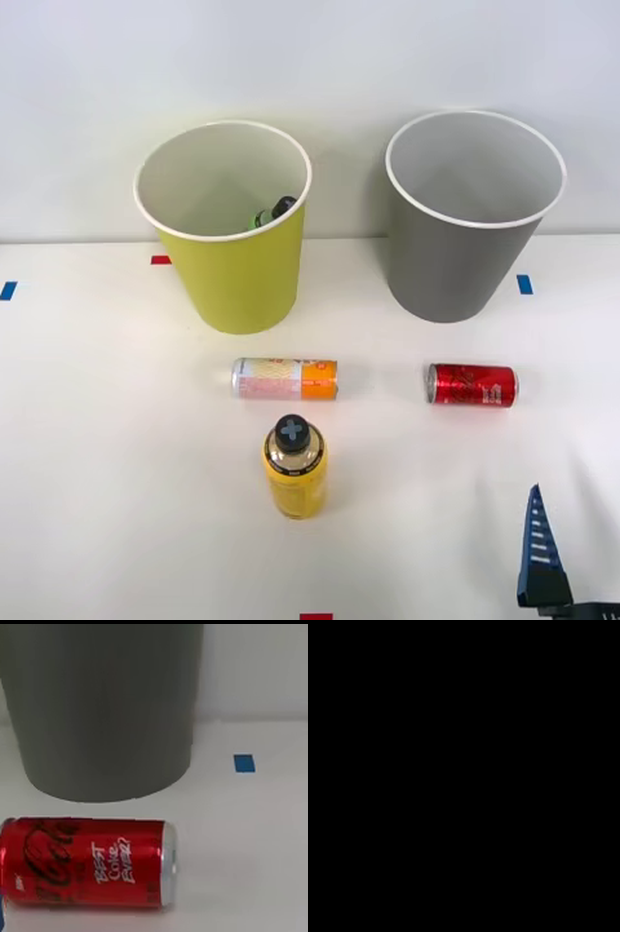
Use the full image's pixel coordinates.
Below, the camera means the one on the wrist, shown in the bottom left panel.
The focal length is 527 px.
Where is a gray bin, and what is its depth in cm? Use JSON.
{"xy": [91, 649], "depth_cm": 37.8}
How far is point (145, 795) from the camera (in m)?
0.45
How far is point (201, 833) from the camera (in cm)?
40.4
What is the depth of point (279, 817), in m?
0.42
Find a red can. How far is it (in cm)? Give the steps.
Pixel: (83, 863)
Edges: (83, 908), (85, 818)
Apparent size = √((85 − 83)² + (908 − 818)²) = 90 px
Physical size ≈ 5.4 cm
Depth = focal length × physical size ÷ apparent size = 527 × 5.4 ÷ 90 = 31.6 cm
